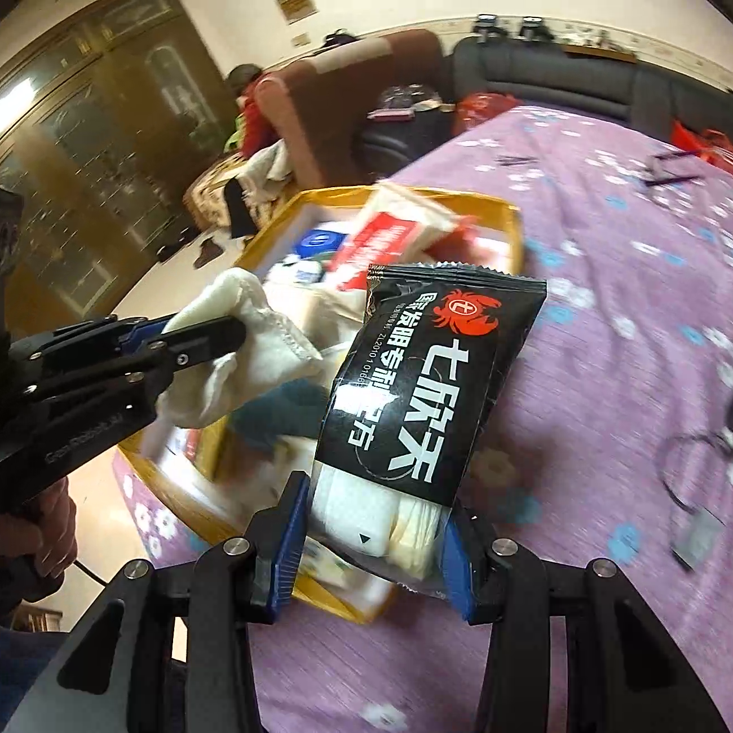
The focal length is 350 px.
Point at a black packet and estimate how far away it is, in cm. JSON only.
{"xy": [425, 367], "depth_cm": 10.7}
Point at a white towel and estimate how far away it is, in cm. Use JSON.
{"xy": [275, 354], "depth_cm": 16.9}
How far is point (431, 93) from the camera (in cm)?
110.9
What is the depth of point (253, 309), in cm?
16.4
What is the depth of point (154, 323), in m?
0.15
